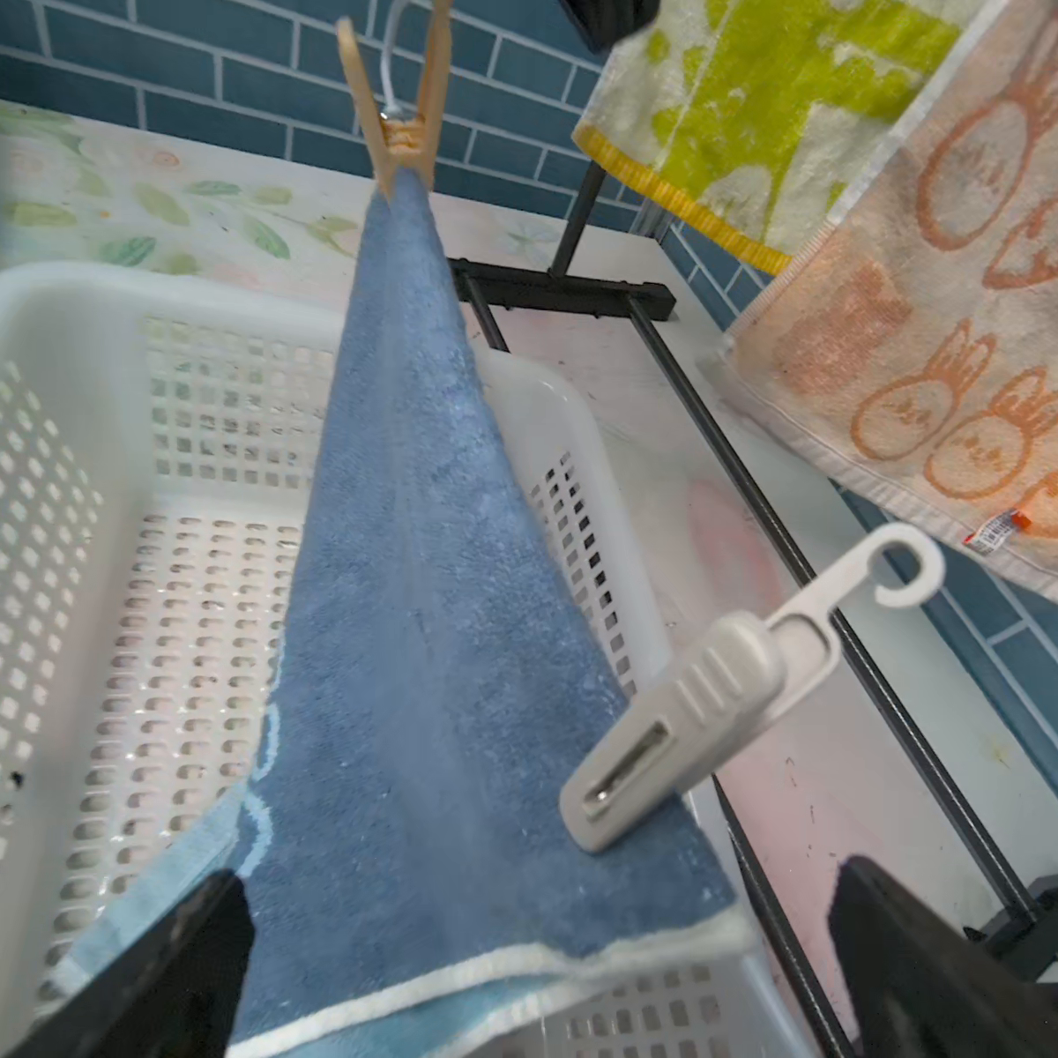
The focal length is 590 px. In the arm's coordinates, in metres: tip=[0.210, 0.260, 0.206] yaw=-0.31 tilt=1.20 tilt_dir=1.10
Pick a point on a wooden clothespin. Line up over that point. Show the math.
Wooden clothespin: at (402, 141)
Where the gripper would land: (341, 1007)
Offset right in the picture: about -0.054 m (measured parallel to the ground, though from here the point appears right of the landing spot)
Offset up in the picture: about 0.202 m
Picture right, in the arm's axes = (cos(yaw), sin(yaw)) = (cos(-0.31), sin(-0.31)) = (0.952, -0.305)
Picture up, in the arm's axes = (-sin(yaw), cos(yaw)) = (0.305, 0.952)
Move = offset right * picture right + offset up * picture up = -0.054 * (0.952, -0.305) + 0.202 * (0.305, 0.952) = (0.010, 0.209) m
New position = tip + move = (0.210, 0.260) + (0.010, 0.209) = (0.220, 0.469) m
Distance to move = sqrt(0.010^2 + 0.209^2) = 0.209 m
Lined up already (within 0.02 m)? 0.209 >= 0.02, so no
